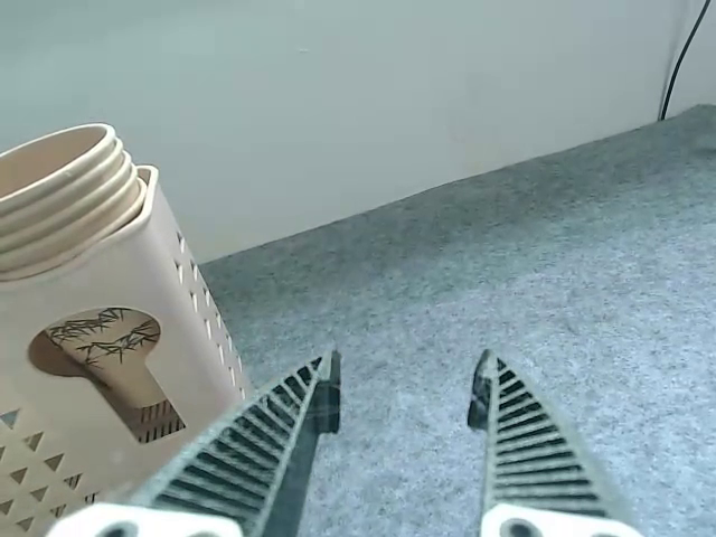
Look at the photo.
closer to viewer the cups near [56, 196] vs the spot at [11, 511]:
The cups near [56, 196].
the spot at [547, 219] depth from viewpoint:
0.42 m.
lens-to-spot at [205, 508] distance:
0.08 m.
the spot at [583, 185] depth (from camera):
0.46 m.
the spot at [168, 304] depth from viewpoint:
0.20 m.
